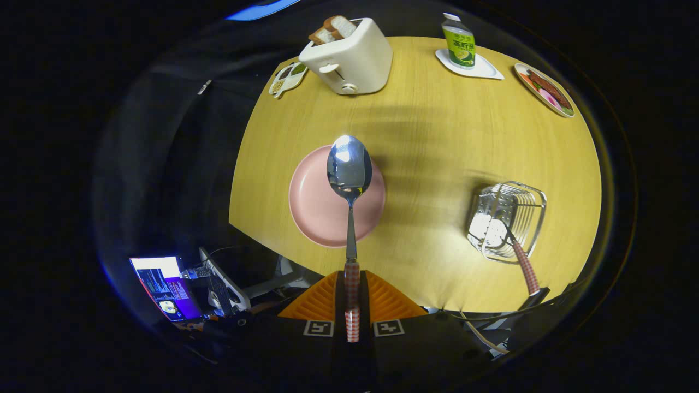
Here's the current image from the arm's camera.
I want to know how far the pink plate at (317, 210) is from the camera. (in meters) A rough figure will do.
about 0.38m
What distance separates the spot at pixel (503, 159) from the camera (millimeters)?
about 219mm
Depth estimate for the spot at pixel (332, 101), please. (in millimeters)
about 374mm
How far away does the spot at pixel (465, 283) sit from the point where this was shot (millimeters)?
about 251mm
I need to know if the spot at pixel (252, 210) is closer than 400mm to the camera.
nope
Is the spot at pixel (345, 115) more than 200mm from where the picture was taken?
yep
